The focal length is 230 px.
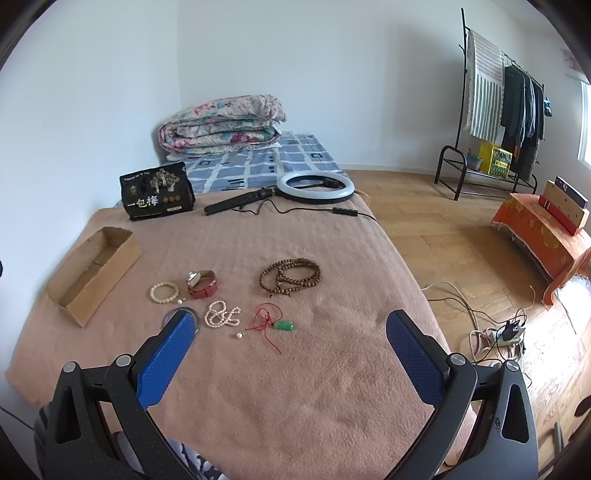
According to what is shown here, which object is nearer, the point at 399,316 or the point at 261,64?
the point at 399,316

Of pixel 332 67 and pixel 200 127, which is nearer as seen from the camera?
pixel 200 127

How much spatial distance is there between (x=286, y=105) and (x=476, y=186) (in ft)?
6.425

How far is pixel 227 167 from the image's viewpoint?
980mm

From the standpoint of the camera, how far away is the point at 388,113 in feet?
4.876

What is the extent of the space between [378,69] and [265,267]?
1770 millimetres

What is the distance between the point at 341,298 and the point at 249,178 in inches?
24.65

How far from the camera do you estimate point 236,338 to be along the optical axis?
1.039ft

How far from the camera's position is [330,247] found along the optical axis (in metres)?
0.481

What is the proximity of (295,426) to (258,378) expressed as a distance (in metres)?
0.084

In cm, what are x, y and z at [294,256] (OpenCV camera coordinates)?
(0.9, 2.1, 46.3)

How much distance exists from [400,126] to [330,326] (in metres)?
1.866

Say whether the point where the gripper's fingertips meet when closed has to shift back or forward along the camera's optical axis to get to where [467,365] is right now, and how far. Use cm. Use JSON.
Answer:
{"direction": "back", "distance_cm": 7.4}

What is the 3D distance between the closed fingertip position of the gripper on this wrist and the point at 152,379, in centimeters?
8.6

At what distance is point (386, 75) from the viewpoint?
4.224 feet

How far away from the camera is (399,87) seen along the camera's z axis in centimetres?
133.8

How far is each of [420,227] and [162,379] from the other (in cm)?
129.4

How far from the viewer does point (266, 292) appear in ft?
1.276

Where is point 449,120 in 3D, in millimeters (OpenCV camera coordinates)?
(1443, -1139, 1461)

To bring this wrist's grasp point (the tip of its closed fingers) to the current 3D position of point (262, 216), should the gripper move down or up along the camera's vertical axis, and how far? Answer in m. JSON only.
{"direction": "up", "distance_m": 0.112}

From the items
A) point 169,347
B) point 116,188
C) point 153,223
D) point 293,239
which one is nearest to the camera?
point 169,347

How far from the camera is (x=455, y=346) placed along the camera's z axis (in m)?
0.552

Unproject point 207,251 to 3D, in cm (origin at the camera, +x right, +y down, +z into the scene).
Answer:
(-18.4, 1.2, 48.2)

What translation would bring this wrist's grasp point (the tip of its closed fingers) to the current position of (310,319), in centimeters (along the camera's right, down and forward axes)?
(2.9, 7.9, 21.5)

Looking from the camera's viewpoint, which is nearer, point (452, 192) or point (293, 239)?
point (293, 239)

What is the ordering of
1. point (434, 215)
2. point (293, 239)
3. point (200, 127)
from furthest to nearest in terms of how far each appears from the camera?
point (434, 215) > point (200, 127) > point (293, 239)

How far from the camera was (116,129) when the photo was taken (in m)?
0.703
